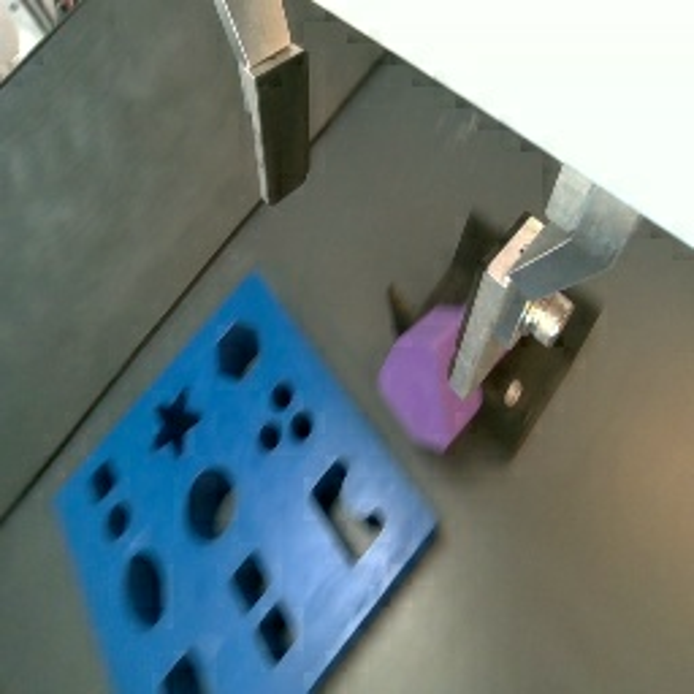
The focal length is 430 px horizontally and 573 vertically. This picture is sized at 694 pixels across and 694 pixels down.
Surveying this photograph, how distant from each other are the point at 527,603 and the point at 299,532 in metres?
0.166

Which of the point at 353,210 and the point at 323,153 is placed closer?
the point at 353,210

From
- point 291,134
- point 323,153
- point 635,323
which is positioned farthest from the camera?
point 323,153

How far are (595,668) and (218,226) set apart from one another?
1.437ft

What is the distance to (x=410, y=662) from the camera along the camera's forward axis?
304 millimetres

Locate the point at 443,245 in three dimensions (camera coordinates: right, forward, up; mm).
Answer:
(100, 408, 76)

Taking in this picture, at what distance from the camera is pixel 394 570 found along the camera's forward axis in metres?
0.280

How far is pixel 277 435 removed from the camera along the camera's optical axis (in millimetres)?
346

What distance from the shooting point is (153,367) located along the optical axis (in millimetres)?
443

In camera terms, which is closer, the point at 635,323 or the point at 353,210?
the point at 635,323

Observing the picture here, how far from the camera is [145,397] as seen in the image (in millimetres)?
374

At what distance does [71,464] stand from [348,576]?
31.5cm

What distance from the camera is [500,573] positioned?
1.011 ft

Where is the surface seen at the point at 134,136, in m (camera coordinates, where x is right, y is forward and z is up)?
(-0.205, 0.421, 0.160)

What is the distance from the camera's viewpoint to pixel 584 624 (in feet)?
0.938

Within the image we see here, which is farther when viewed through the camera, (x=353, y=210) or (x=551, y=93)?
(x=353, y=210)

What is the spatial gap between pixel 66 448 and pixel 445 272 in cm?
40.7

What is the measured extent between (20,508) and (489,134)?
560 mm

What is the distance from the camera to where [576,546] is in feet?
0.991

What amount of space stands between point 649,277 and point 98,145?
50.9 cm

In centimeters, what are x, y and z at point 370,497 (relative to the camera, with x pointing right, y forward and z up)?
(2.2, 29.9, -7.8)

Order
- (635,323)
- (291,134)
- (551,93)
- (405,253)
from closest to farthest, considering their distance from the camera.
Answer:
1. (551,93)
2. (291,134)
3. (635,323)
4. (405,253)

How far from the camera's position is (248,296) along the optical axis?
0.382 metres
